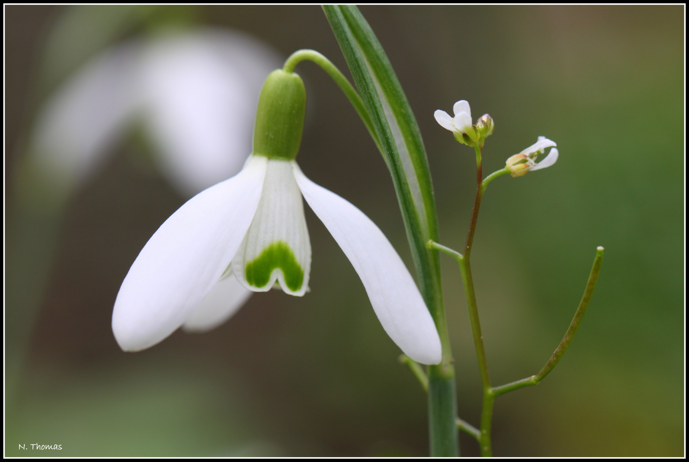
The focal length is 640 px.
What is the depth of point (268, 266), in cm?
6.5
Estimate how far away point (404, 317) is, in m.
0.056
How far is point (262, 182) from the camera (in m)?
0.064
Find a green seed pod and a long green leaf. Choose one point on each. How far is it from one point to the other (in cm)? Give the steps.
Green seed pod: pixel (280, 116), depth ~ 6.6 cm
Long green leaf: pixel (409, 195), depth ~ 6.0 cm
Difference across the image ~ 1.5 cm
Depth difference = 6.6 - 6.0 = 0.6 cm
Distance = sqrt(difference across the image**2 + depth difference**2) = sqrt(1.5**2 + 0.6**2) = 1.6 cm
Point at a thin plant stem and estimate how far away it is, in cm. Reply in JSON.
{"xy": [474, 311], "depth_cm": 5.9}
